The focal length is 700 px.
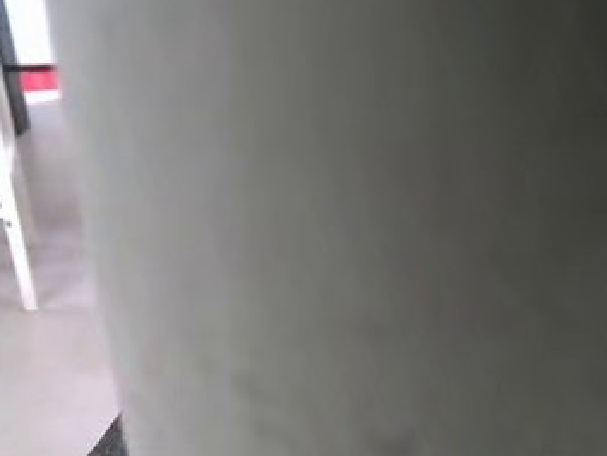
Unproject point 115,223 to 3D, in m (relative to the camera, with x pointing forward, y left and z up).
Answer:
(0.055, 0.015, 0.000)

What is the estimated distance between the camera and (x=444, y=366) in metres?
0.048

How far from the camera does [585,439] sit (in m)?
0.049

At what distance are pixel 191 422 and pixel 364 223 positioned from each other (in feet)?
0.077

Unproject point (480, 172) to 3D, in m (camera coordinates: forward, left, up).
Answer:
(0.043, -0.011, 0.003)

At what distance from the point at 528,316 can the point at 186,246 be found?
0.025 m

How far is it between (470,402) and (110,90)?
0.112 ft

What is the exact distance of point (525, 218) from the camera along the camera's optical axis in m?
0.044

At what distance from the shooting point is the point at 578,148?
42mm

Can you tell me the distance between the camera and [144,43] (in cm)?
4.7

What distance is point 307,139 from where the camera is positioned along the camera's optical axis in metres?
0.045

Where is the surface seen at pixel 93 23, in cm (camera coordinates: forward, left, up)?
(4.9, 1.5, 1.4)

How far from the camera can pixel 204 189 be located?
1.92 inches

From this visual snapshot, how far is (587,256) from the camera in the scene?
0.044m

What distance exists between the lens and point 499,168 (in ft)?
0.141

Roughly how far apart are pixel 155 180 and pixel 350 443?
0.080 feet
